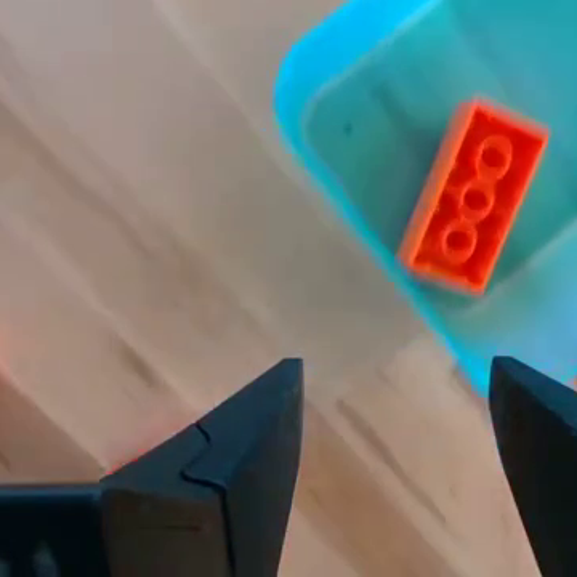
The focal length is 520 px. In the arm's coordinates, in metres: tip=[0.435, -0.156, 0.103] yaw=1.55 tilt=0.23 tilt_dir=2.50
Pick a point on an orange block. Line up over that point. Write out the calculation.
Orange block: pixel (494, 145)
Going straight down, the gripper lands at: (345, 289)
Offset right in the picture ≈ 0.052 m
Offset up in the picture ≈ 0.056 m
Picture right, in the arm's axes = (cos(yaw), sin(yaw)) = (cos(1.55), sin(1.55)) = (0.021, 1.000)
Picture up, in the arm's axes = (-sin(yaw), cos(yaw)) = (-1.000, 0.021)
Move = offset right × picture right + offset up × picture up = 0.052 × (0.021, 1.000) + 0.056 × (-1.000, 0.021) = (-0.055, 0.053) m
New position = tip + move = (0.435, -0.156) + (-0.055, 0.053) = (0.380, -0.103) m
Length of the move = √((-0.055)² + 0.053²) = 0.076 m
Lined up already (within 0.02 m)? 0.076 ≥ 0.02, so no
